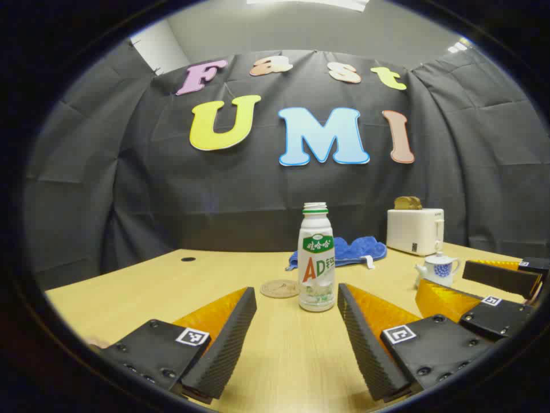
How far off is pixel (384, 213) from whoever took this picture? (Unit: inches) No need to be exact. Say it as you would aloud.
Twenty-three inches
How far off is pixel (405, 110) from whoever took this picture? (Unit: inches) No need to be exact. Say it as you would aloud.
Twenty-two inches
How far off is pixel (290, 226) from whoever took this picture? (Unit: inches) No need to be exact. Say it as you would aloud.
Twenty-four inches
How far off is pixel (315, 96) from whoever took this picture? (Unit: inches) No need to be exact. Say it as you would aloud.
Twenty-three inches
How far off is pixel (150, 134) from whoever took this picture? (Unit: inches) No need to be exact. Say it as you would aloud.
Twenty-five inches
